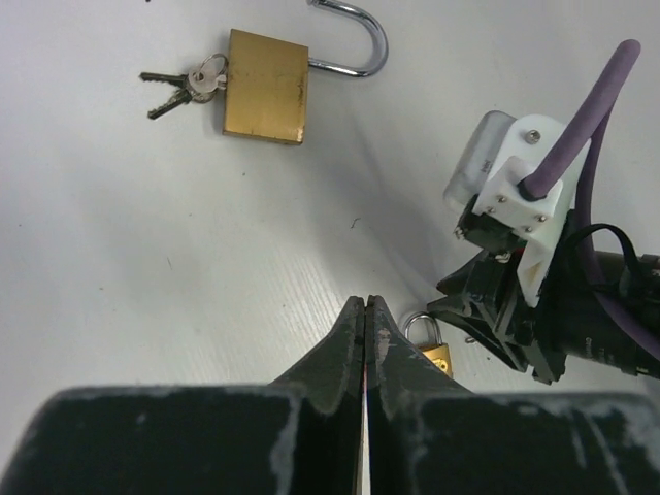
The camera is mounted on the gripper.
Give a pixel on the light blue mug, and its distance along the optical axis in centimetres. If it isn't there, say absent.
absent
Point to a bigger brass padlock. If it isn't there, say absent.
column 263, row 84
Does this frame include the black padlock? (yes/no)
No.
